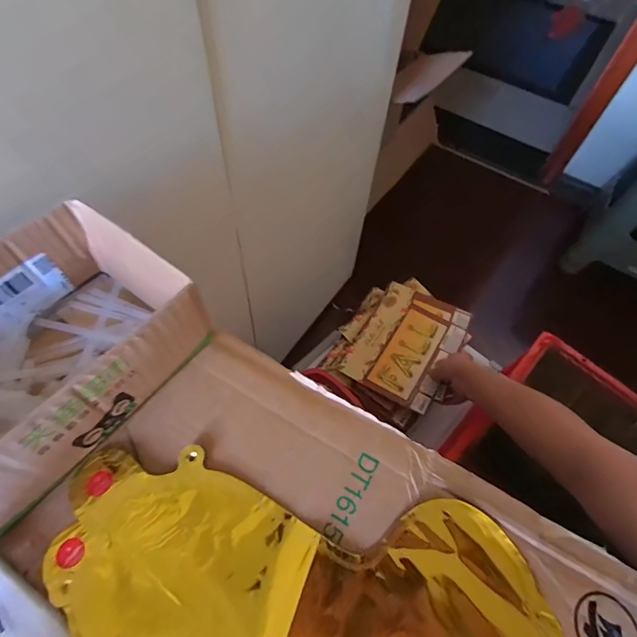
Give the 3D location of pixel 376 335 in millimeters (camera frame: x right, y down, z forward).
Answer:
(107, 32, 724)

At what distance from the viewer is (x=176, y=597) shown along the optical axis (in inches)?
8.72

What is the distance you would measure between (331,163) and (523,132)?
186.6 cm

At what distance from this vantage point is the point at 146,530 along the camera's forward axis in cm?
23.5

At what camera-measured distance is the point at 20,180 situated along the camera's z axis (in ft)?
1.81

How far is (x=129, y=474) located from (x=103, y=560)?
0.154ft

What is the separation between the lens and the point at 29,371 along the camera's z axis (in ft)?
0.88

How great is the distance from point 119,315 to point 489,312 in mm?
1701

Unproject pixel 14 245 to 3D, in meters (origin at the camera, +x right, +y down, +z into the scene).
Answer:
(-0.209, -0.050, 0.271)

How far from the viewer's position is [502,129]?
6.855ft

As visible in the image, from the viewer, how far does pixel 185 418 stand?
0.919 feet

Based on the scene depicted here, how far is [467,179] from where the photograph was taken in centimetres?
154.4

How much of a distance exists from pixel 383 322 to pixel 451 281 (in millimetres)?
1125

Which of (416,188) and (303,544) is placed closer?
(303,544)

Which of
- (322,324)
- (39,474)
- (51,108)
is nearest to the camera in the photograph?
(39,474)

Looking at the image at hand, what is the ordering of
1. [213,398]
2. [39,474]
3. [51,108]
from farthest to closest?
[51,108] > [213,398] > [39,474]

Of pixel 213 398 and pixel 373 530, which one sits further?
pixel 213 398

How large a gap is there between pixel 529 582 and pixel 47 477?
0.967ft

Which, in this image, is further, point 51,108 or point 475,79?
point 475,79

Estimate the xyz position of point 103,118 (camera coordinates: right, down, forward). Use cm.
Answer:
(-33.5, -31.1, 61.4)

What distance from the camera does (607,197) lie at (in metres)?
1.43

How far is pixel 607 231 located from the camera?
1.51 metres

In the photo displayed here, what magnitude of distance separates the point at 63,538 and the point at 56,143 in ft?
1.88
